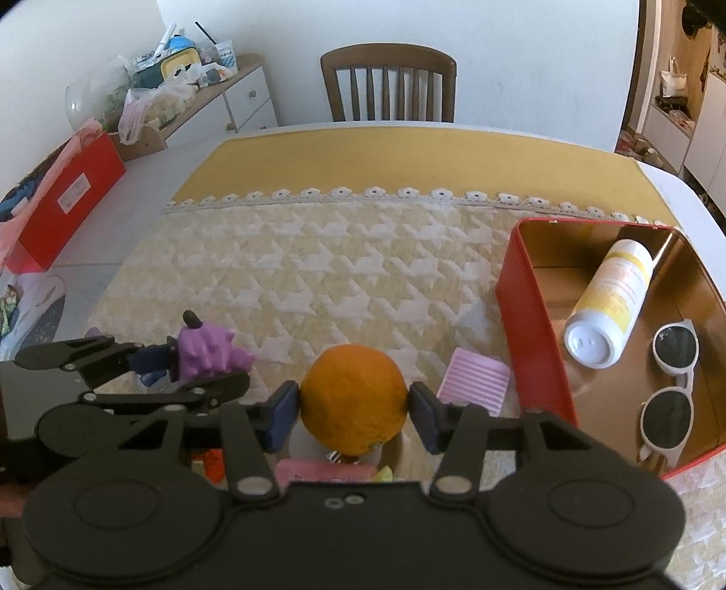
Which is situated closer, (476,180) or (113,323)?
(113,323)

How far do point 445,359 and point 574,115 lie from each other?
118.5 cm

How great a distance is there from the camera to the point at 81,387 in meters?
0.131

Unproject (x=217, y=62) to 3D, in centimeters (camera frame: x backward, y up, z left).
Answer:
(-76.7, 76.1, 42.5)

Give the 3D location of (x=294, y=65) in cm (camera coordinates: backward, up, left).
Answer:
(-90.5, 82.0, 20.3)

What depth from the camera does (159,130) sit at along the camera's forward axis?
0.531 metres

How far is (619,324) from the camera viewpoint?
15.8 cm

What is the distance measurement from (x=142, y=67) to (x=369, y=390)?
1052 millimetres

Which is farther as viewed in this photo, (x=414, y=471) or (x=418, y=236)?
(x=418, y=236)

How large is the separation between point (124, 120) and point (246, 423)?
2.444 feet

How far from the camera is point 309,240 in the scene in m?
0.308

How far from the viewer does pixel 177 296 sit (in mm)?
291

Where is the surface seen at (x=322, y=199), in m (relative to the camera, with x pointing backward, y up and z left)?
(-0.343, 0.117, 0.034)

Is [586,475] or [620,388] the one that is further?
[620,388]

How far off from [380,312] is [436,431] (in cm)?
16.0

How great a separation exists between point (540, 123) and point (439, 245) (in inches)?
41.12

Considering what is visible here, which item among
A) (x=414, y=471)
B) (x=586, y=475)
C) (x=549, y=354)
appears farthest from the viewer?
(x=414, y=471)

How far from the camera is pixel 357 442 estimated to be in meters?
0.130

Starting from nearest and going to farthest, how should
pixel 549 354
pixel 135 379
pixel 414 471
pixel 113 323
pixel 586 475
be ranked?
1. pixel 586 475
2. pixel 549 354
3. pixel 414 471
4. pixel 135 379
5. pixel 113 323

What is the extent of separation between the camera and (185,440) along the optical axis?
0.076 m

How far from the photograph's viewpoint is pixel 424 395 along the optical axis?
0.118 meters

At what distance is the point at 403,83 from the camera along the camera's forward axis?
870 millimetres

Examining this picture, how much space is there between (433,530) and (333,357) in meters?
0.098
